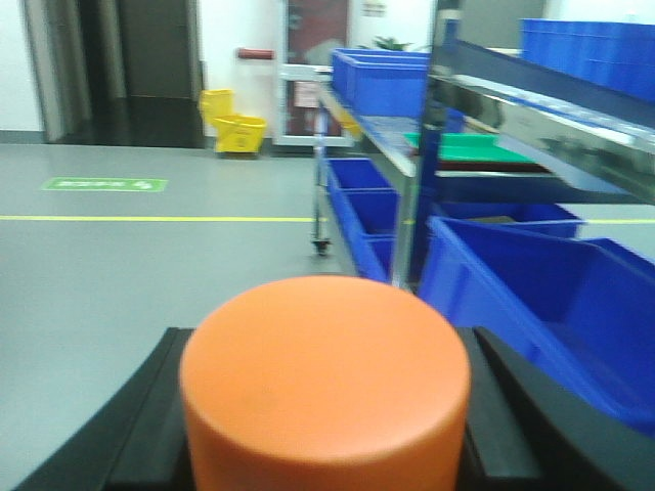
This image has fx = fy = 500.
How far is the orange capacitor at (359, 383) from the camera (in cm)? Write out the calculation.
True size ≈ 4.6 cm
Edge pixels: (180, 383), (470, 383)
Apparent size = 470 − 180 = 290 px
Distance from the camera = focal length × true size / apparent size = 500 × 4.6 / 290 = 7.9 cm
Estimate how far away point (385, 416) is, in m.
0.074
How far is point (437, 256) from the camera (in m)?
0.842
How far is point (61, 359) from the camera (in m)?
1.749
